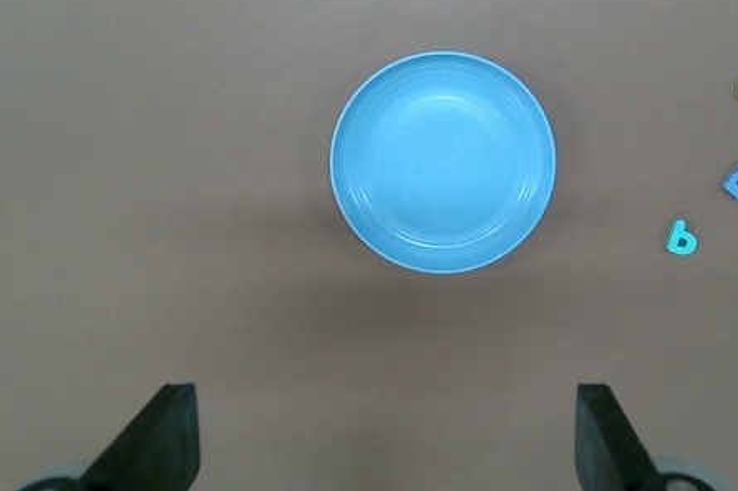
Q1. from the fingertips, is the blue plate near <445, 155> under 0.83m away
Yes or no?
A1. Yes.

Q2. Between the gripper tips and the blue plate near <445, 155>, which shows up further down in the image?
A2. The gripper tips.

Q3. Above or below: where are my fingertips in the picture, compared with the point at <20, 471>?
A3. Above.

